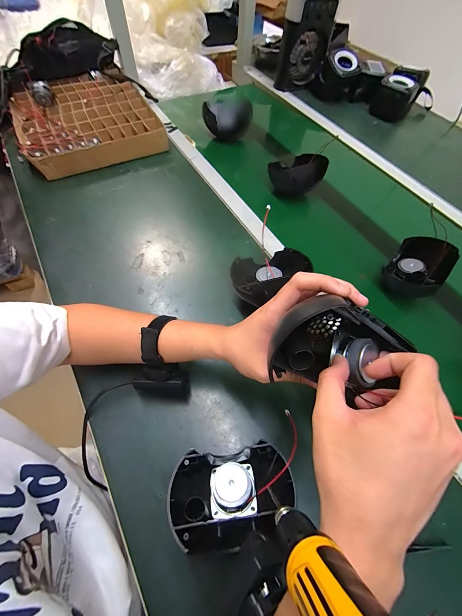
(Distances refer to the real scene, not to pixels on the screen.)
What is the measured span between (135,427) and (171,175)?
55.0 centimetres

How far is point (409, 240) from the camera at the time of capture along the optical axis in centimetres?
49.2

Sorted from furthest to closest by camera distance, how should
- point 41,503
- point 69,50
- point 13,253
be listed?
1. point 13,253
2. point 69,50
3. point 41,503

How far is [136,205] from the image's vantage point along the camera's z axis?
0.581m

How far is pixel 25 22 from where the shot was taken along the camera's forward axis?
90.2cm

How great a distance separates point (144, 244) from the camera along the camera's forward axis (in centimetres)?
52.7

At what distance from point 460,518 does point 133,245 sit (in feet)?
2.138

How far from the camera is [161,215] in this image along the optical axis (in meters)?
0.568

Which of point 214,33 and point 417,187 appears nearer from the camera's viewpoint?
point 417,187

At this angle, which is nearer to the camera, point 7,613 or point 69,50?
point 7,613

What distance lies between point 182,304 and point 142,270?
10.8cm

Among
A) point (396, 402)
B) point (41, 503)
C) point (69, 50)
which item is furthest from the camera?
point (69, 50)

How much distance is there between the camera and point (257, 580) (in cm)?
20.8

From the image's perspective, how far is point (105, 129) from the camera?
0.624m

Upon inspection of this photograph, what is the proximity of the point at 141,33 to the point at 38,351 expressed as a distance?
115.8cm

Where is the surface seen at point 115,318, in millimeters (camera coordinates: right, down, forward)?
(-152, 14, 344)

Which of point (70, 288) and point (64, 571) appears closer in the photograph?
point (64, 571)

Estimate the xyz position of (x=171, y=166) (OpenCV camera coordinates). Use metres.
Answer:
(-0.149, -0.352, 0.651)

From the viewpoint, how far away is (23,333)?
272 mm

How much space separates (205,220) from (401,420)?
0.513 metres

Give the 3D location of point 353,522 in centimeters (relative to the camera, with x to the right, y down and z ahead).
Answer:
(7.5, 13.2, 16.0)

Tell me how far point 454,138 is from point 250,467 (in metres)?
1.182

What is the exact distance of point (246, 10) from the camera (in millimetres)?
904
